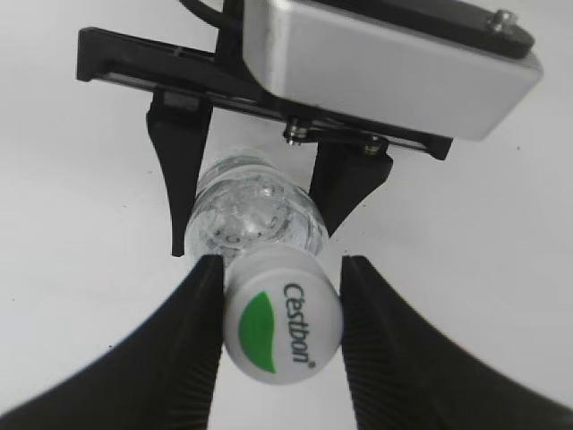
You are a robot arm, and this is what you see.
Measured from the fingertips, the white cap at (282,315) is 1.7 cm away.
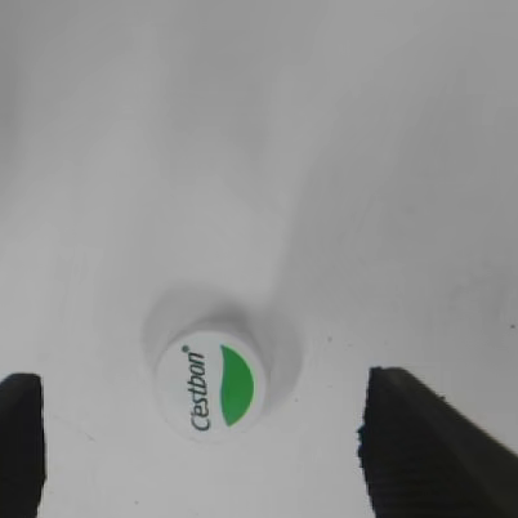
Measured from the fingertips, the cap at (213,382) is 4.1 cm away.
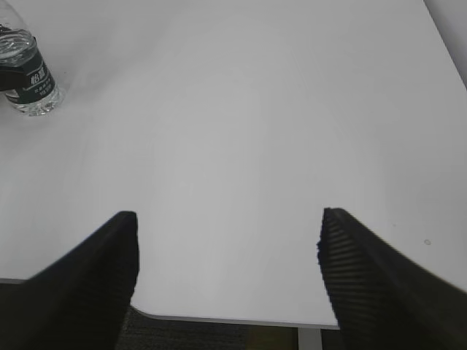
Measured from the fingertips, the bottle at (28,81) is 37.6 cm away.
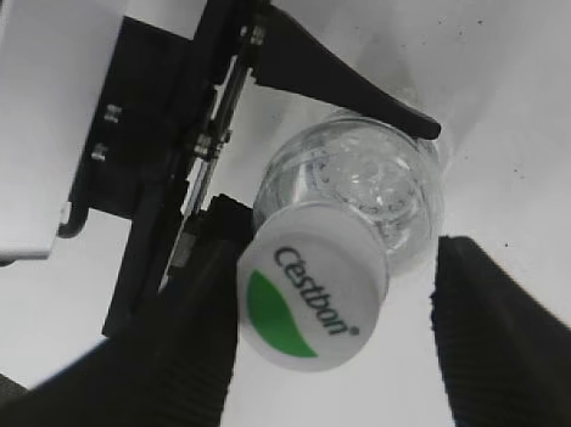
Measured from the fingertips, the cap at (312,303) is 0.9 cm away.
